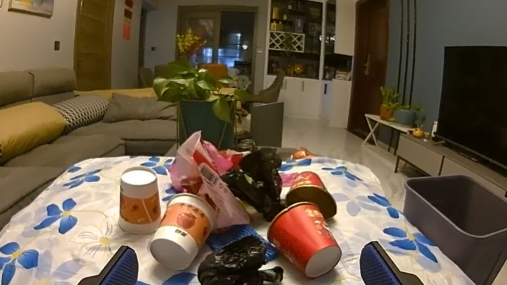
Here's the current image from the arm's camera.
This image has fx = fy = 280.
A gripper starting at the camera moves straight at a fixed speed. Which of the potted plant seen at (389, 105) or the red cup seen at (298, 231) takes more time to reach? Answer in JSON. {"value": "the potted plant"}
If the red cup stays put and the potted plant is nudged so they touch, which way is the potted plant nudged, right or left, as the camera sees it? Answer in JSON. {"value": "left"}
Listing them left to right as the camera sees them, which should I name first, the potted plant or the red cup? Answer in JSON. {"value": "the red cup"}
